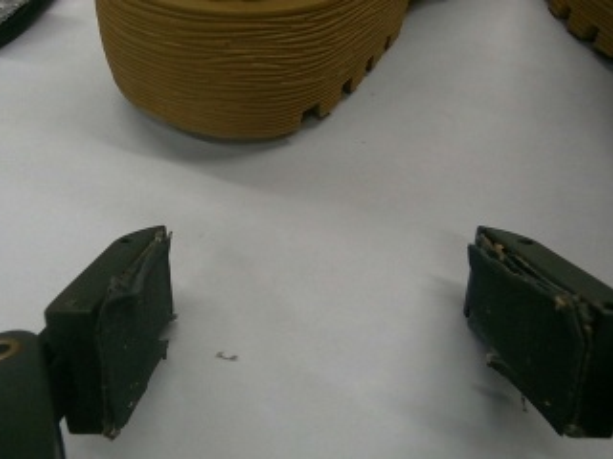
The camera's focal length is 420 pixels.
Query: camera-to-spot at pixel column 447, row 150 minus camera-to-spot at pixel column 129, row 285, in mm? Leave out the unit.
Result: 73
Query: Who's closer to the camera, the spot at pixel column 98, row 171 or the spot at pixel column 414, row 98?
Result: spot at pixel column 98, row 171
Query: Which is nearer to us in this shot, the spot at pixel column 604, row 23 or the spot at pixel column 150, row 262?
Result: spot at pixel column 150, row 262
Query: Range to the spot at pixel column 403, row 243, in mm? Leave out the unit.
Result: 119
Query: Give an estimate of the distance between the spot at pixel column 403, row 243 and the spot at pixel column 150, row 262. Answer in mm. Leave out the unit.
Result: 71
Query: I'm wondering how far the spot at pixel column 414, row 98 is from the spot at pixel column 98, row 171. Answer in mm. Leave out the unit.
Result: 114
